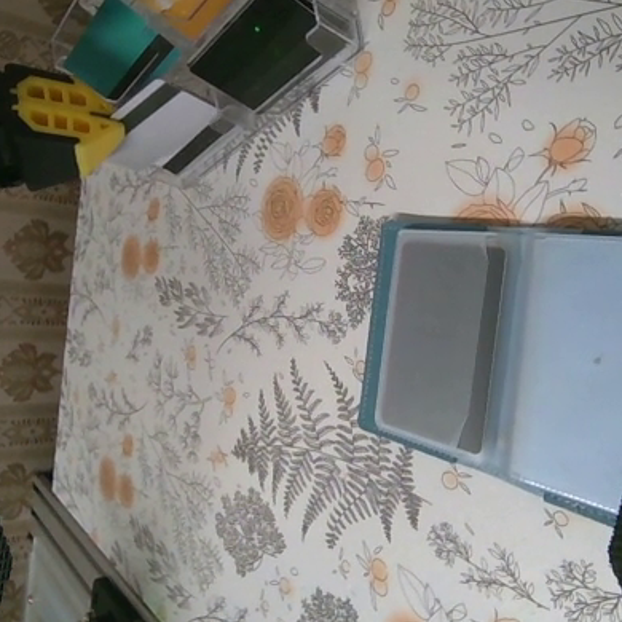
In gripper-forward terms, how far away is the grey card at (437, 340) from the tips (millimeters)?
Estimated 168 mm.
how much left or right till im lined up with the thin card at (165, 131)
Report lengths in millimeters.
For the thin card at (165, 131): 87 mm left.
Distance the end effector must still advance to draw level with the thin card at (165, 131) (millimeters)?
Roughly 340 mm.
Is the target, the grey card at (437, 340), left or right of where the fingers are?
Right, judging by the image.
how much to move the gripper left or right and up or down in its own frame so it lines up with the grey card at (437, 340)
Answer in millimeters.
The gripper should go 60 mm right and 64 mm down.
